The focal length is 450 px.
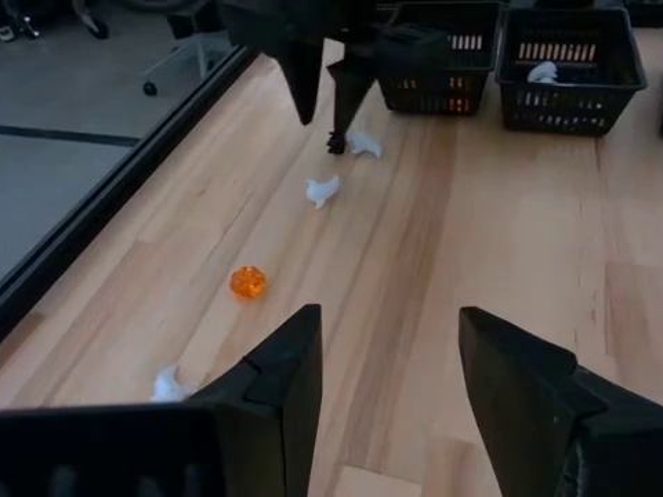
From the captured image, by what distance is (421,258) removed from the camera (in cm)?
30.9

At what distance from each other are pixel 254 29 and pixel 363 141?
145 mm

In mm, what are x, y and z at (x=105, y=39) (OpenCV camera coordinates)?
(-1523, -1419, 3159)

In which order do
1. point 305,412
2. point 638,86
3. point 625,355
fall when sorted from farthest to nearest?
point 638,86
point 625,355
point 305,412

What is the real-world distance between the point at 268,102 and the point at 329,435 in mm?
366

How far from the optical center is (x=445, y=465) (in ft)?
0.71

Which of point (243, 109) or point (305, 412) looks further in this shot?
point (243, 109)

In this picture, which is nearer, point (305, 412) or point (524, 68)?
point (305, 412)

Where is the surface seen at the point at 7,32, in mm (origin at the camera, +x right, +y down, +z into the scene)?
(-2297, -1541, 3381)

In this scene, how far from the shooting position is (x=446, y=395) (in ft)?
0.79

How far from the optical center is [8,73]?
2958mm

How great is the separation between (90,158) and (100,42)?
1464 mm

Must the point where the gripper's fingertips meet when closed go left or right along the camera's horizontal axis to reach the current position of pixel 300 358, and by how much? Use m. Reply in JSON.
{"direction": "left", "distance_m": 0.024}

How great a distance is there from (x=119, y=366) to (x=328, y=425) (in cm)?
14.2

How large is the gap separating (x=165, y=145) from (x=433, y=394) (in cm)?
35.0

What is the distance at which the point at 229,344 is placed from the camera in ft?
0.94

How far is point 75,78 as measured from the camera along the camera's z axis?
2.80 metres

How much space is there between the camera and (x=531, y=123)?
0.37 meters

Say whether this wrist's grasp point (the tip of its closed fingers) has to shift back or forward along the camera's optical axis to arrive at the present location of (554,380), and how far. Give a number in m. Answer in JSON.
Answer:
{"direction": "back", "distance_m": 0.040}

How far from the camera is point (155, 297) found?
1.067 feet

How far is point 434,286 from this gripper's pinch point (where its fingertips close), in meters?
0.19

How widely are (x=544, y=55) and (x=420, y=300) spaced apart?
336mm

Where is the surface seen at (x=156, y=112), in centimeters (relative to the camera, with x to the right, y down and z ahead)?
(-88.1, -69.1, 234.8)

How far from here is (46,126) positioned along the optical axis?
241.3cm

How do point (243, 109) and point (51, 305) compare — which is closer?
point (51, 305)

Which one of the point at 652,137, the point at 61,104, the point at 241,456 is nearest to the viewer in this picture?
the point at 241,456

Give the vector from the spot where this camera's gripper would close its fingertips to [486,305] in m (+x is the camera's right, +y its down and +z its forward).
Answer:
(0.079, 0.016, 0.166)
